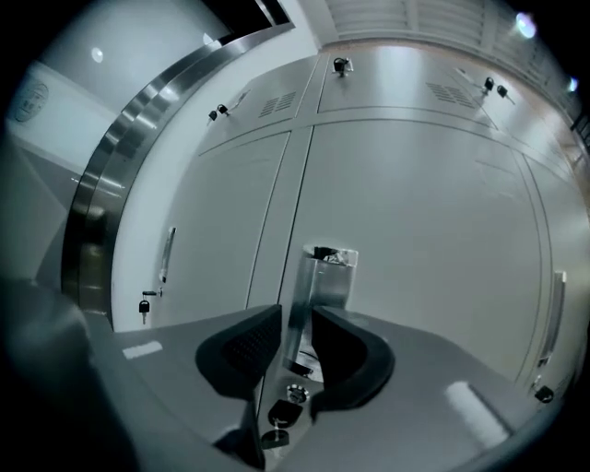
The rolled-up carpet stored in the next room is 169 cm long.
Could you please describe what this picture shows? A gripper with two black fingers is in front of a grey metal cabinet with several doors, shiny handles and keys in its locks.
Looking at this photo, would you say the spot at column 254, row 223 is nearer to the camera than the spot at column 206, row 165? Yes
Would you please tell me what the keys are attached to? A grey metal cabinet
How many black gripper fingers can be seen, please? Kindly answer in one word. Two
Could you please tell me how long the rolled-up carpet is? 169 cm
